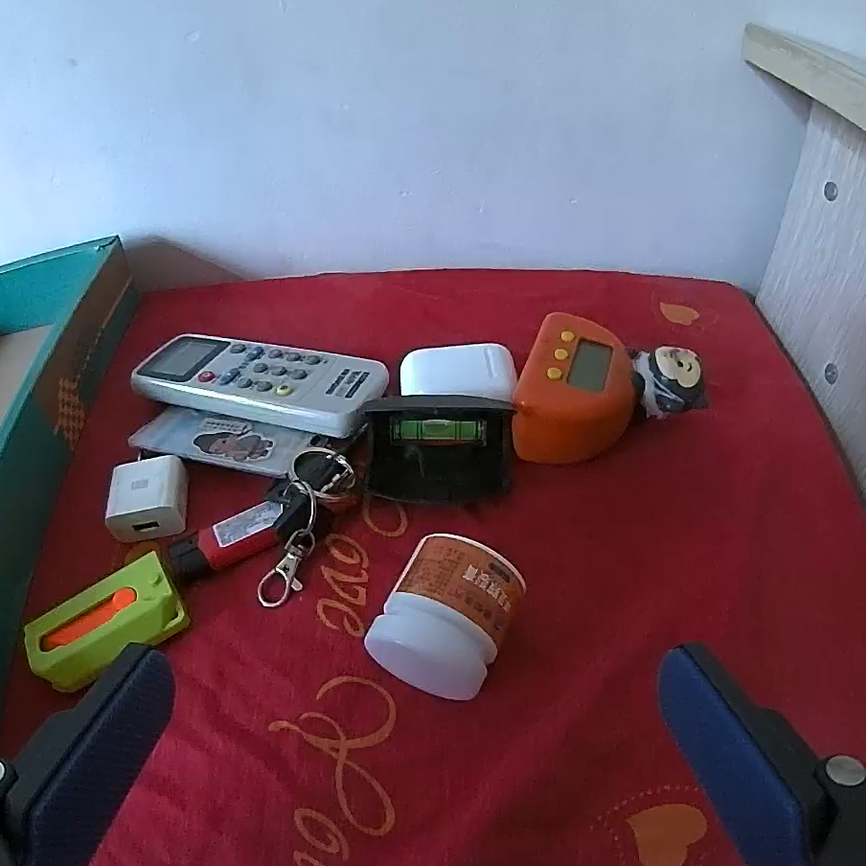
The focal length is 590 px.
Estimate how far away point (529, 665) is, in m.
0.19
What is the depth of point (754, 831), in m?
0.06
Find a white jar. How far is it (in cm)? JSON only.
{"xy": [457, 597], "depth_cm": 16.7}
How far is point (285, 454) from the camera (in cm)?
24.0
